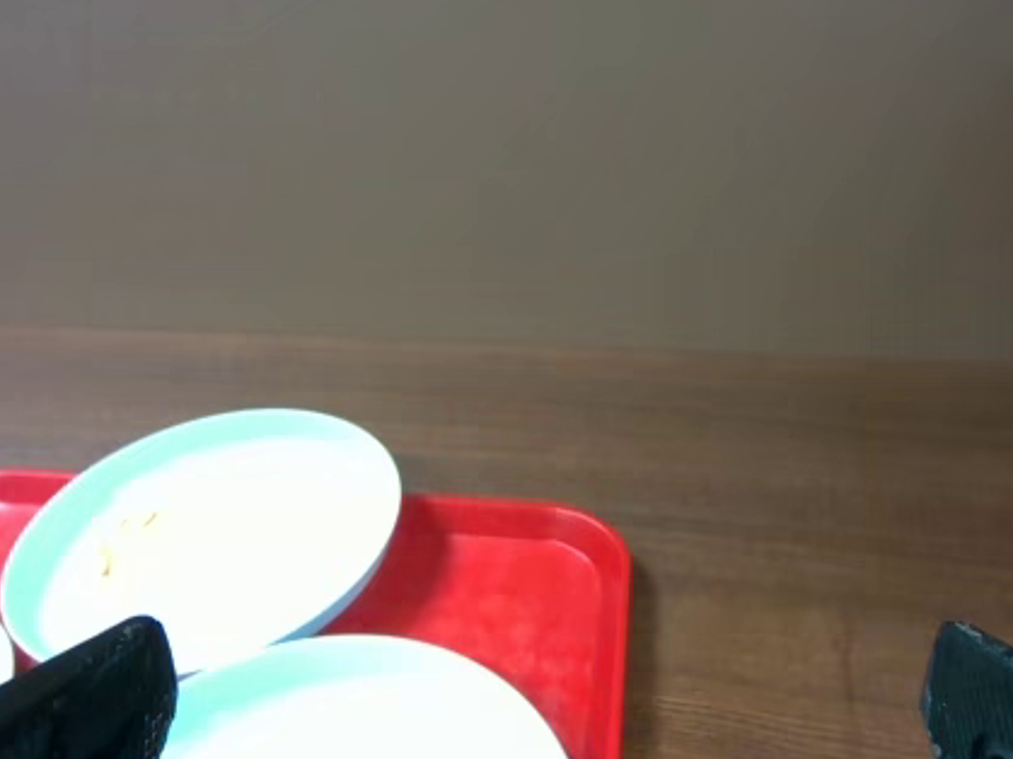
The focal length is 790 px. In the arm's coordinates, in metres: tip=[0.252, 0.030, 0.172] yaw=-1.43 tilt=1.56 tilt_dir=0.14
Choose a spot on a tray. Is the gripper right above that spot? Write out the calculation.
Tray: pixel (506, 571)
Spot straight below the gripper: below the picture
Error right in the picture ≈ -0.027 m
Error up in the picture ≈ 0.230 m
Picture right, in the arm's axes = (cos(yaw), sin(yaw)) = (cos(-1.43), sin(-1.43)) = (0.140, -0.990)
Picture up, in the arm's axes = (-sin(yaw), cos(yaw)) = (0.990, 0.140)
Move = error right × picture right + error up × picture up = -0.027 × (0.140, -0.990) + 0.230 × (0.990, 0.140) = (0.224, 0.059) m
Goal = tip + move = (0.252, 0.030) + (0.224, 0.059) = (0.476, 0.089) m
Length of the move = √(0.224² + 0.059²) = 0.232 m
Lined up (within 0.02 m)? 0.232 ≥ 0.02, so no
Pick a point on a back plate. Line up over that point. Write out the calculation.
Back plate: pixel (209, 530)
Spot straight below the gripper: below the picture
Error right in the picture ≈ -0.180 m
Error up in the picture ≈ 0.255 m
Picture right, in the arm's axes = (cos(yaw), sin(yaw)) = (cos(-1.43), sin(-1.43)) = (0.140, -0.990)
Picture up, in the arm's axes = (-sin(yaw), cos(yaw)) = (0.990, 0.140)
Move = error right × picture right + error up × picture up = -0.180 × (0.140, -0.990) + 0.255 × (0.990, 0.140) = (0.227, 0.214) m
Goal = tip + move = (0.252, 0.030) + (0.227, 0.214) = (0.479, 0.244) m
Length of the move = √(0.227² + 0.214²) = 0.312 m
Lined up before moving (within 0.02 m)? 0.312 ≥ 0.02, so no
